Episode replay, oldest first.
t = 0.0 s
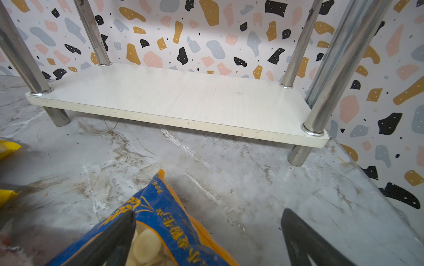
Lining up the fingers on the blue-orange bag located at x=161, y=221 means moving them 0.040 meters to the left and 0.032 meters down.
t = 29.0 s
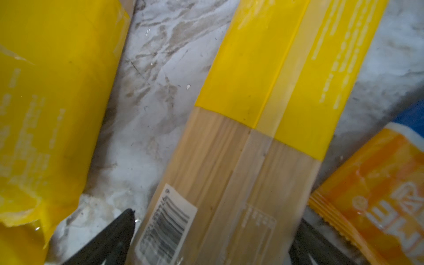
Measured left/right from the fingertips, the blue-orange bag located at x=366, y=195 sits 0.093 meters to the right.
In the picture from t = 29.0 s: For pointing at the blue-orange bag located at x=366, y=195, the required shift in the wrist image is up.
